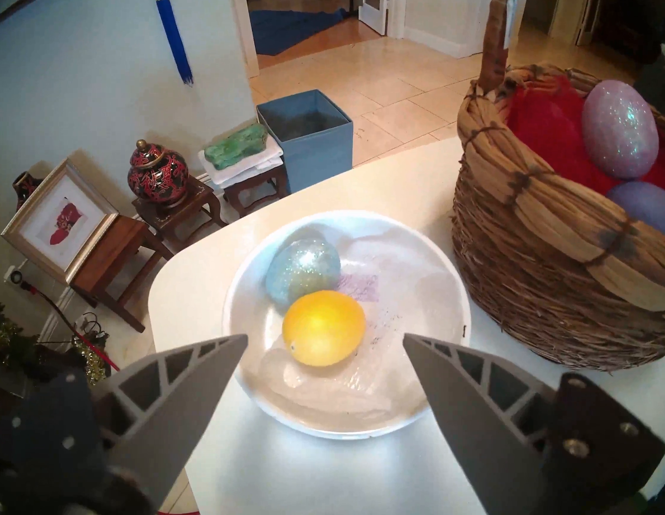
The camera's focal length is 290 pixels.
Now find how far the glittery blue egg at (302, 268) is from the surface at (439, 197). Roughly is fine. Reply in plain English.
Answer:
Straight-line distance, the surface at (439, 197) to the glittery blue egg at (302, 268): 7 inches.
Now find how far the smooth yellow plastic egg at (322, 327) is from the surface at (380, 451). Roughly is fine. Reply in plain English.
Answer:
Straight-line distance, the surface at (380, 451) to the smooth yellow plastic egg at (322, 327): 3 inches.
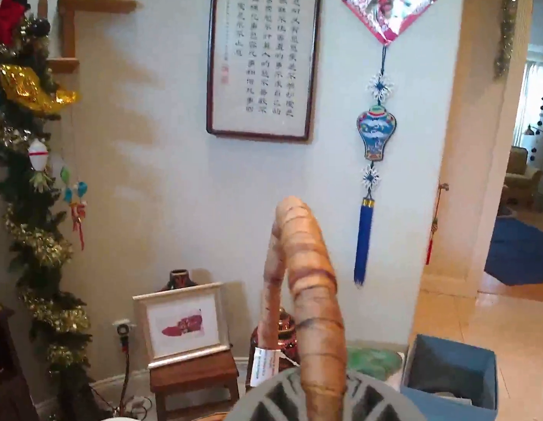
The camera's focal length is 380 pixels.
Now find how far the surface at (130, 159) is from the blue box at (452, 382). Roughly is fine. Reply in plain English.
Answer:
Straight-line distance, the blue box at (452, 382) to the surface at (130, 159): 60 inches.
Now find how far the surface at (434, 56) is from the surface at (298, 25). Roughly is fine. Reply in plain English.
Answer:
Straight-line distance, the surface at (298, 25) to the surface at (434, 56): 18 inches.
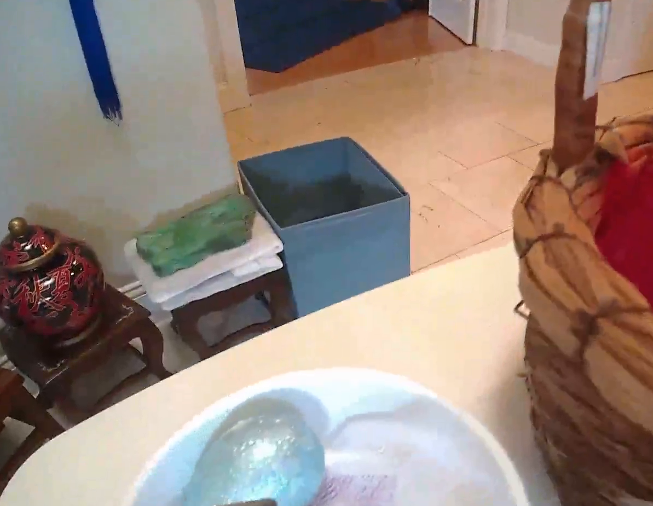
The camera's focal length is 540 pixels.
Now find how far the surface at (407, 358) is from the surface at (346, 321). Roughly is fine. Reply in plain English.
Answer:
Straight-line distance, the surface at (346, 321) to the surface at (407, 358): 2 inches.
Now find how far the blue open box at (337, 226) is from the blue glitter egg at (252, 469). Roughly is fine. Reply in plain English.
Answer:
Straight-line distance, the blue glitter egg at (252, 469) to the blue open box at (337, 226): 43 inches.
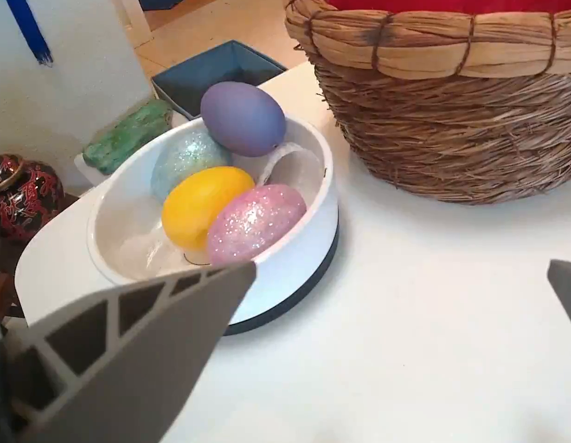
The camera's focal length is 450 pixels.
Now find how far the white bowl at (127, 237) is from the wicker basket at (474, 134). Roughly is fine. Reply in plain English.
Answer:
Straight-line distance, the wicker basket at (474, 134) to the white bowl at (127, 237): 8 inches.
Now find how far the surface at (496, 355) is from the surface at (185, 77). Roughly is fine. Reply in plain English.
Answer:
Straight-line distance, the surface at (185, 77) to the surface at (496, 355): 61 inches.
